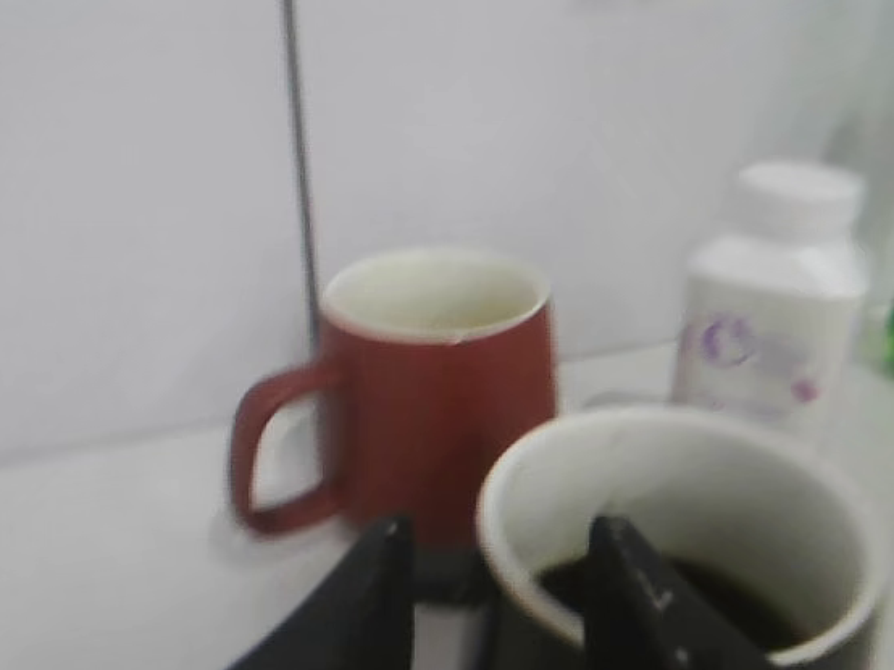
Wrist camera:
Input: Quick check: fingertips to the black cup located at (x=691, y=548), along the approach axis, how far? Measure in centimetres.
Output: approx. 7.6 cm
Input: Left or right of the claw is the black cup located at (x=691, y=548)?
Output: right
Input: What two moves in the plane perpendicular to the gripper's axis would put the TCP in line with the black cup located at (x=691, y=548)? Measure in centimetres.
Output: right by 5.1 cm, down by 4.3 cm
